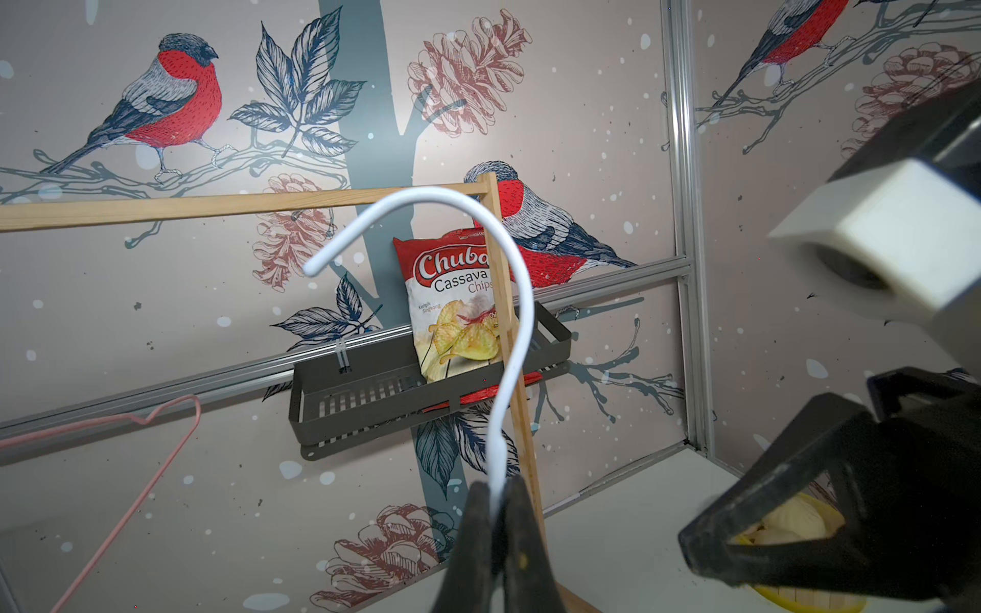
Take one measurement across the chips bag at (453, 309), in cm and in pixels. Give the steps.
Real span ≈ 21.3 cm
Endpoints: (438, 238), (466, 371)
Span in the image = √((466 − 438)² + (371 − 238)²) = 136 px
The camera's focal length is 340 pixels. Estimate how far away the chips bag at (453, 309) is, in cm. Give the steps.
Distance = focal length × real span ÷ span in the image = 340 × 21.3 ÷ 136 = 53.2 cm
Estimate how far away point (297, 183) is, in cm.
52.9
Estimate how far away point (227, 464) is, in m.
0.54
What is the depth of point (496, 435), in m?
0.09
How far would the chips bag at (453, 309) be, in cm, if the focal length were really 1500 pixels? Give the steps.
Distance = focal length × real span ÷ span in the image = 1500 × 21.3 ÷ 136 = 234.9 cm
